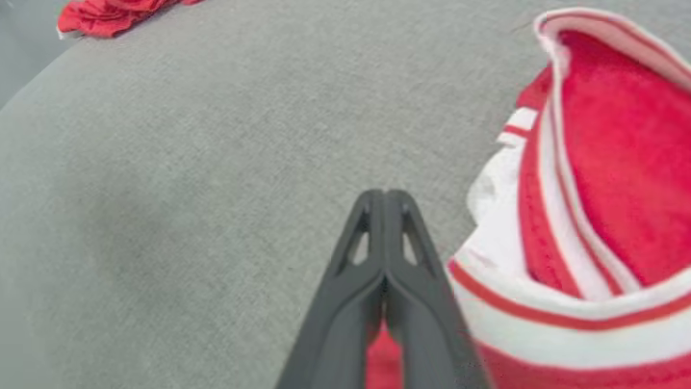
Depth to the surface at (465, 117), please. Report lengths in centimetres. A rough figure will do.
22
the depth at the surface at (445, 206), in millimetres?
200
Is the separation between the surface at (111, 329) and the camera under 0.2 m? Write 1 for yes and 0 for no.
0
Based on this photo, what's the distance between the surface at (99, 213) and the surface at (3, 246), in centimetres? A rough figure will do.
9
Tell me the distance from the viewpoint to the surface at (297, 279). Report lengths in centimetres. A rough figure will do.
21
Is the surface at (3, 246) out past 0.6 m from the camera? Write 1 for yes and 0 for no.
0
